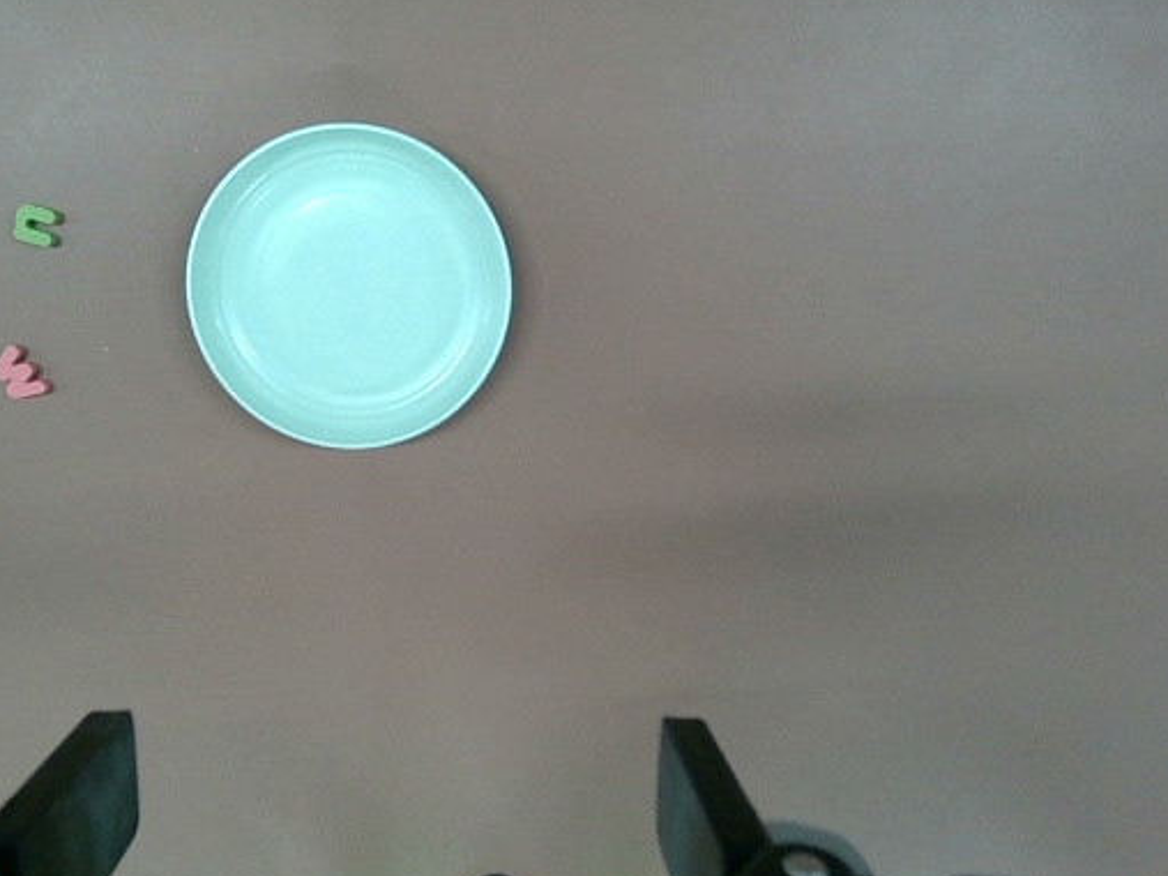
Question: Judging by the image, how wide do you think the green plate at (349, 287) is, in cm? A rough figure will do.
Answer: 20 cm.

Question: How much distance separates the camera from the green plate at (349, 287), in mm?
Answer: 566 mm.

